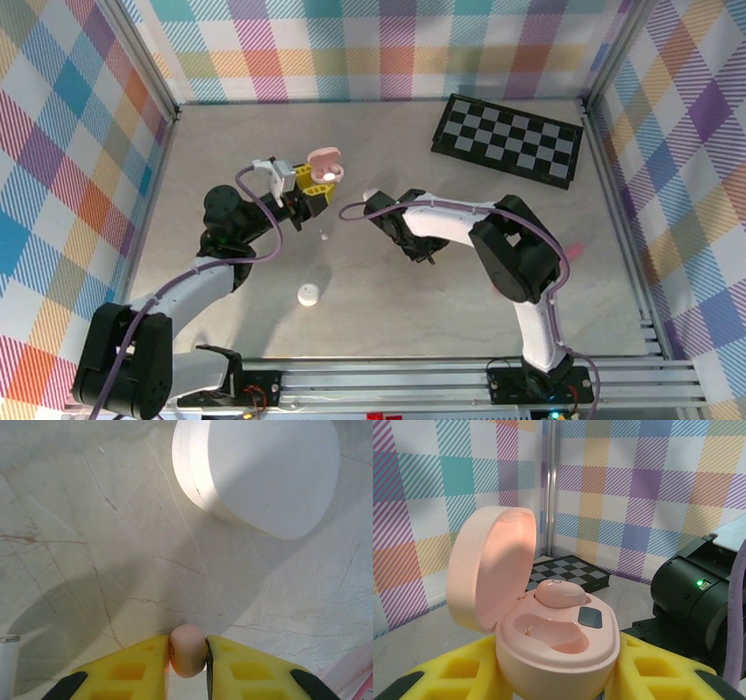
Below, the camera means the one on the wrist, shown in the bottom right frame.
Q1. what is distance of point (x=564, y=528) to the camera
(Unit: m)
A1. 0.914 m

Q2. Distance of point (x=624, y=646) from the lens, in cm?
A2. 7.1 cm

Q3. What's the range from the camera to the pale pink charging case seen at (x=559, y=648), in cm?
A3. 6.5 cm

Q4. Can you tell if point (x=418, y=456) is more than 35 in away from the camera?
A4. nope

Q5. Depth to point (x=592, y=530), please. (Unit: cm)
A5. 85.6 cm

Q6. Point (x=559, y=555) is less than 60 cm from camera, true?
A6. nope

